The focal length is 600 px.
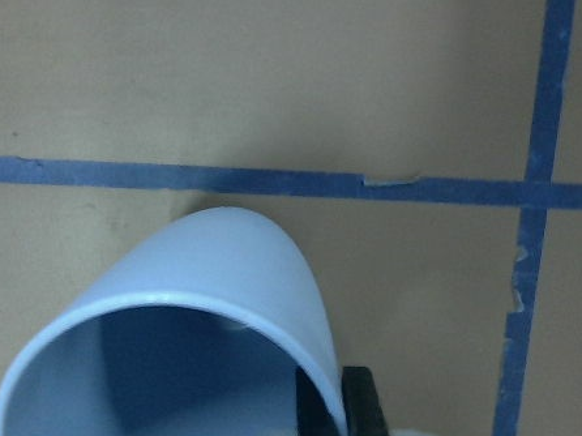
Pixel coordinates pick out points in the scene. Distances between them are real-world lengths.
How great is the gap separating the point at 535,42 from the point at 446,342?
12.1 cm

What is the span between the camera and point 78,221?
24.1 cm

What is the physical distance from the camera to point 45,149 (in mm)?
235

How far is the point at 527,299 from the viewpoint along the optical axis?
0.791 feet

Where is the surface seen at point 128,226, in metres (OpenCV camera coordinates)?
(-0.065, 0.003, 0.241)

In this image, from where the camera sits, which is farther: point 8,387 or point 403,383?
point 403,383

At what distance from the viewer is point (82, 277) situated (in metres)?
0.25

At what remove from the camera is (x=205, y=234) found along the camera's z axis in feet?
0.63

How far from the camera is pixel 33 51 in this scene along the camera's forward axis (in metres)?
0.23

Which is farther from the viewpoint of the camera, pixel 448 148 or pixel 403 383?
pixel 403 383

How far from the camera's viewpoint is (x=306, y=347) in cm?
14.1

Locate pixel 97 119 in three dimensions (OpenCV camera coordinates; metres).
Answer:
(-0.075, -0.038, 0.231)

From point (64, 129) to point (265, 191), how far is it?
82mm

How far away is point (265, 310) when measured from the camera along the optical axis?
0.15 m

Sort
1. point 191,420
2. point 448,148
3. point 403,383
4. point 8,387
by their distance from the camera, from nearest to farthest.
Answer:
1. point 8,387
2. point 191,420
3. point 448,148
4. point 403,383

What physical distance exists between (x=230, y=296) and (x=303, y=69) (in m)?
0.11

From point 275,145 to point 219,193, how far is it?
1.15 inches

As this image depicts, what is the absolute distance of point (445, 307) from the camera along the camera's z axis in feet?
0.80

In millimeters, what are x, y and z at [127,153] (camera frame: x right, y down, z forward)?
(-64, -25, 234)

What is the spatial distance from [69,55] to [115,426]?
134mm

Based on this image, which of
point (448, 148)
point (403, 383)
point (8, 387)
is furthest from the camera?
point (403, 383)

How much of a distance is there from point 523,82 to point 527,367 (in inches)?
4.48

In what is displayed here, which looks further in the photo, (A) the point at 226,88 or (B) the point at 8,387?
(A) the point at 226,88
